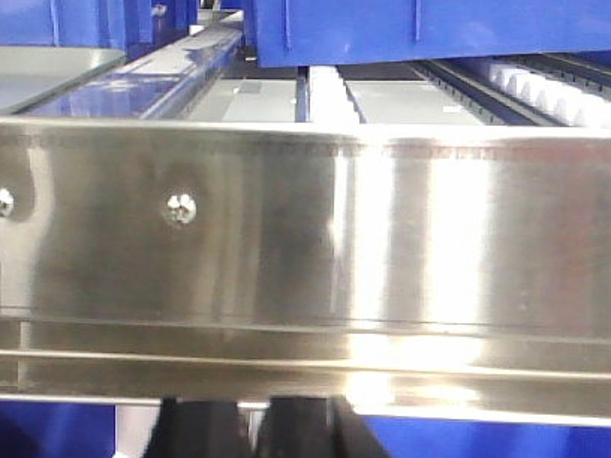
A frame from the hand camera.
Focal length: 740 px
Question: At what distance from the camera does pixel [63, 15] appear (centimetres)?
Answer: roughly 46.3 centimetres

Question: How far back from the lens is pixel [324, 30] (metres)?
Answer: roughly 0.602 metres

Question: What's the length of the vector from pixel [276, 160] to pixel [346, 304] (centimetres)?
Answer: roughly 5.3 centimetres

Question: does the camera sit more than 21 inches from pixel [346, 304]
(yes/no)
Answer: no

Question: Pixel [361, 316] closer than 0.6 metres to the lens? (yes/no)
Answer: yes

